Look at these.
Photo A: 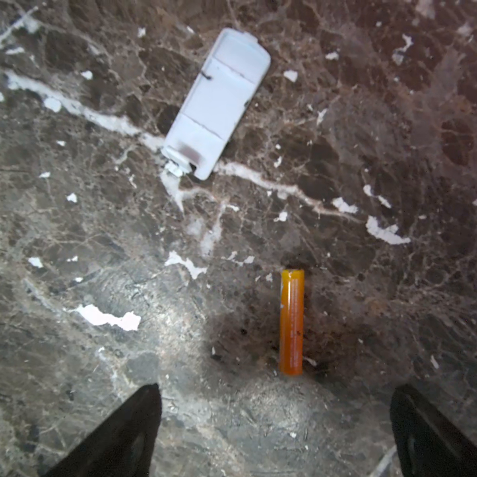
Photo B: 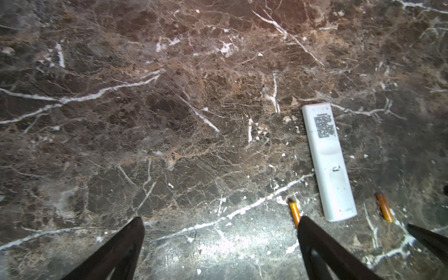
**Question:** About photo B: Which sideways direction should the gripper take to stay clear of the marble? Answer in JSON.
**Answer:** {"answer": "right"}

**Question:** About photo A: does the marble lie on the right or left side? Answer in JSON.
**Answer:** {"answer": "right"}

